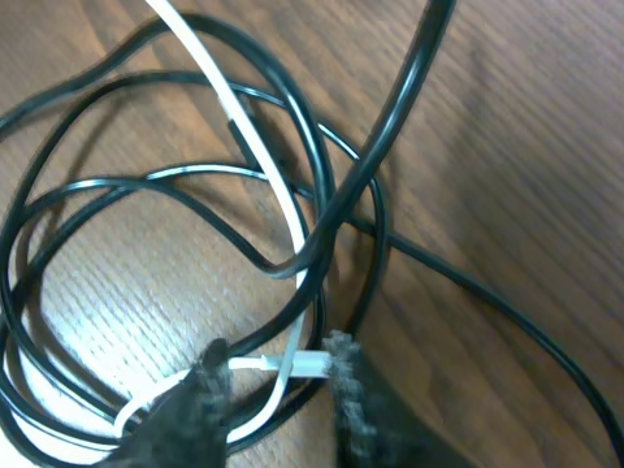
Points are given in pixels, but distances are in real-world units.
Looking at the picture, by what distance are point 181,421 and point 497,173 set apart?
155mm

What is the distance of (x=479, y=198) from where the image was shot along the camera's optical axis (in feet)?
0.567

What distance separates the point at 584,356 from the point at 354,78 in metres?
0.139

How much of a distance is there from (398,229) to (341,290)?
1.29 inches

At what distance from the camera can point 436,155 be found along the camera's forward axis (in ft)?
0.574

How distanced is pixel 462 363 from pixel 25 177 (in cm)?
18.2

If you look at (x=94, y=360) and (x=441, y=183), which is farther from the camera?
(x=441, y=183)

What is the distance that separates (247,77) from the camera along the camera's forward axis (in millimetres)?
175

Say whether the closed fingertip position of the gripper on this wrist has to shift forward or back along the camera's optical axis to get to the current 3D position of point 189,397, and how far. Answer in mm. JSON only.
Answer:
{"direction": "back", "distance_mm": 21}

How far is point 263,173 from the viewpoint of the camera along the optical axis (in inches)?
6.47

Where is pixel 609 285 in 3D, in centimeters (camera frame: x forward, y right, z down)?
(17.0, 11.3, 2.0)

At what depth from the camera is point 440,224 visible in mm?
169

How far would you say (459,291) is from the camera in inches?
6.49

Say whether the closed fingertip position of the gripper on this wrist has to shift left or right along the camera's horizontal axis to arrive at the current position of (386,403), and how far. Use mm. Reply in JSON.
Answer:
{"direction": "right", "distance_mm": 21}

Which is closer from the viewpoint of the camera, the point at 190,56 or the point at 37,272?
the point at 37,272

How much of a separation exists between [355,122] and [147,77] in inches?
3.48

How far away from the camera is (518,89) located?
0.603ft

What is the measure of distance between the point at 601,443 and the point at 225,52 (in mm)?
206

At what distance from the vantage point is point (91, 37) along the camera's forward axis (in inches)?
6.79

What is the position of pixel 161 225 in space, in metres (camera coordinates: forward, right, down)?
(0.160, -0.058, -0.003)

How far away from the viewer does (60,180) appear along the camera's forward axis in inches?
6.28

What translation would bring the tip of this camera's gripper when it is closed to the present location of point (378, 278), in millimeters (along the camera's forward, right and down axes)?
(68, 34, -17)

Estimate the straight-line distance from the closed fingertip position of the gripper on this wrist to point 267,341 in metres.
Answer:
0.052

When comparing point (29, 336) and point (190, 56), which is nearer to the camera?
point (29, 336)

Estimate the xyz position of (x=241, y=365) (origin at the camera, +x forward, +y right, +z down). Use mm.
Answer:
(148, -25, 47)
